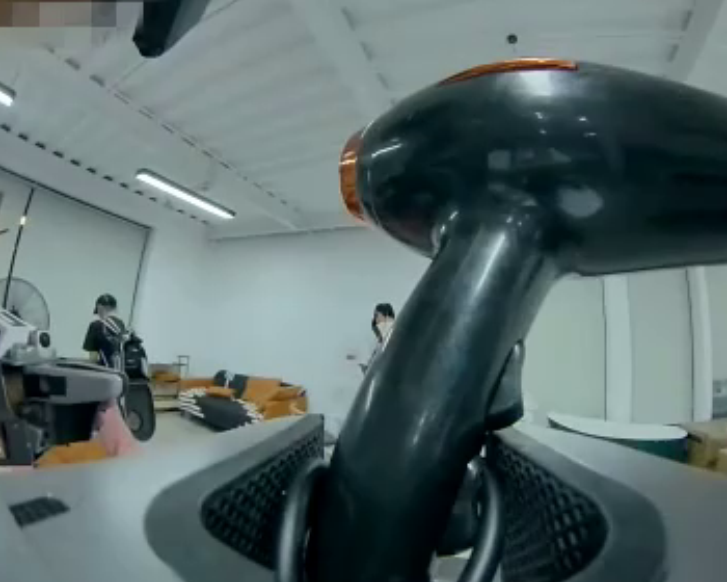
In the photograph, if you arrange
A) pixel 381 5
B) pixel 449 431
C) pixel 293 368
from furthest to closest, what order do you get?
pixel 293 368, pixel 381 5, pixel 449 431

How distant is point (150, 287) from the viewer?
399.7 centimetres

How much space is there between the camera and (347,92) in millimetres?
2047

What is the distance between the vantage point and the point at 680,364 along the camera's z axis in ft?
6.651

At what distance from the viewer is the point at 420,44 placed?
155.2cm

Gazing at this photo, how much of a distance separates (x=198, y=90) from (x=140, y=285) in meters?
2.918

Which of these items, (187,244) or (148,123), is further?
(187,244)

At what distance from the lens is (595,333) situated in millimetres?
2480

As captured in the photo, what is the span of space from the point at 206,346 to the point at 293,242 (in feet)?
6.725

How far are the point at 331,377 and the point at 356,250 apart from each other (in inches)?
57.89

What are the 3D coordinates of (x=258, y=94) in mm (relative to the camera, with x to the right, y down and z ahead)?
(-818, -1451, 2093)

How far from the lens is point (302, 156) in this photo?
2957mm

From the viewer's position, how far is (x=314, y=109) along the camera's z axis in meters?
2.251

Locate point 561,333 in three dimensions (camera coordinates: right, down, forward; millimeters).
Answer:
(1876, 426, 2631)

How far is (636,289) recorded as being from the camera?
7.472ft

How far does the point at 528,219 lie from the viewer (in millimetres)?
79

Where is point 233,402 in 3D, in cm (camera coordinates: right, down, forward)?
(-134.1, 113.5, 308.9)

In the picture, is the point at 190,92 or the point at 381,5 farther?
the point at 190,92

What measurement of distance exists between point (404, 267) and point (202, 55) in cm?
260.6

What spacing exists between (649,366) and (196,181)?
4.757 meters

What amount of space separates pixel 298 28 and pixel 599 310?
329.7 cm

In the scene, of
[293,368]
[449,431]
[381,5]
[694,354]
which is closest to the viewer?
[449,431]

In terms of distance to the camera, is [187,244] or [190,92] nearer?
[190,92]
